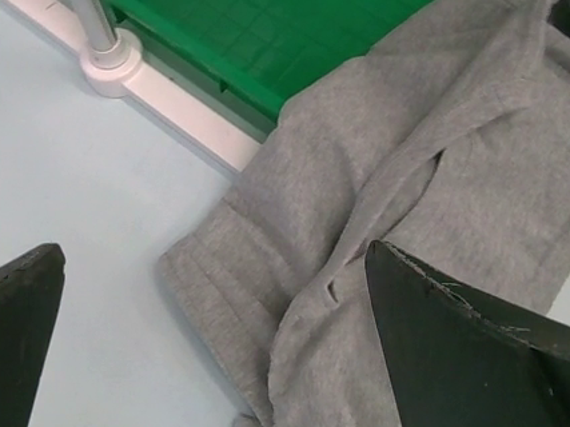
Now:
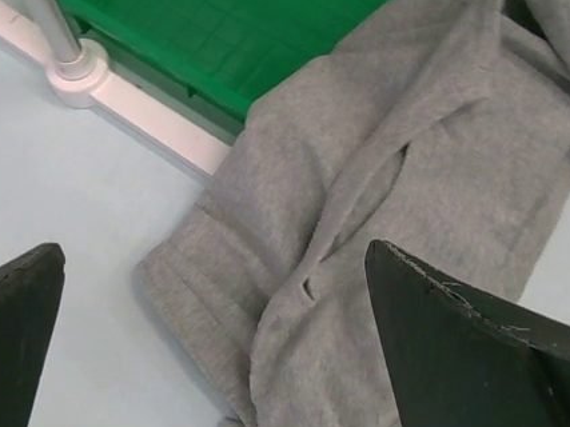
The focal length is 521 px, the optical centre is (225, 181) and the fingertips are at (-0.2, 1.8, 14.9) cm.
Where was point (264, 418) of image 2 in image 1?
[281, 417]
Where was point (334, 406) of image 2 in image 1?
[352, 410]
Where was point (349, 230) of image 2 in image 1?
[377, 234]
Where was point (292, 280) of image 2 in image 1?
[316, 281]
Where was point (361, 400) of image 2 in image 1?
[379, 406]
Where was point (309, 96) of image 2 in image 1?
[343, 97]
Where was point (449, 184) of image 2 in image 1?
[481, 194]
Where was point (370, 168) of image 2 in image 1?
[402, 173]
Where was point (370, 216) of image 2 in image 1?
[399, 222]
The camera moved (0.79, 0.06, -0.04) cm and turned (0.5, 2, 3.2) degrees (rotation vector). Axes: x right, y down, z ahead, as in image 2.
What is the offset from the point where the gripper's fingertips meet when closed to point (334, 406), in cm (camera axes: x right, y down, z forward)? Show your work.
Match in image 1: (352, 410)
Lens distortion: small, but the parallax is too slight for a reliable depth
Depth ≈ 31.8 cm
Right of the camera ≈ 6.7 cm
Down from the camera ≈ 14.0 cm
From the fingertips = (right, down, depth) - fingertips = (6.7, 14.0, 31.8) - (-0.2, 1.8, 14.9) = (6.9, 12.2, 16.9) cm
If I closed now, would that point be between the fingertips? no
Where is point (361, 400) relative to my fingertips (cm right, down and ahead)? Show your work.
Match in image 1: (379, 406)
Lens distortion: small, but the parallax is too slight for a reliable depth
Depth ≈ 32.5 cm
Right of the camera ≈ 8.6 cm
Down from the camera ≈ 13.9 cm
From the fingertips = (right, down, depth) - fingertips = (8.6, 13.9, 32.5) - (-0.2, 1.8, 14.9) = (8.8, 12.1, 17.6) cm
If I closed now, would that point be between the fingertips? no
